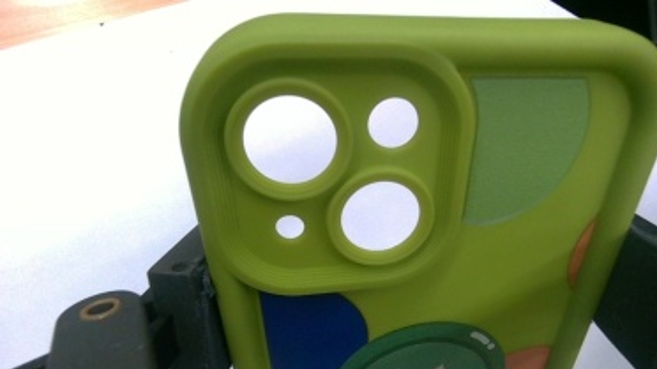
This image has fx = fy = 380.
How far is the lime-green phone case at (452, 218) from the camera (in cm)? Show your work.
True size: about 7.5 cm
Edge pixels: (198, 218), (631, 218)
Size in pixels = 631 - 198 = 433 px
Distance = focal length * true size / size in pixels = 380 * 7.5 / 433 = 6.6 cm
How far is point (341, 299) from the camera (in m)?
0.069
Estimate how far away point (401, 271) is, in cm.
6.5
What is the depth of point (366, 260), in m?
0.064
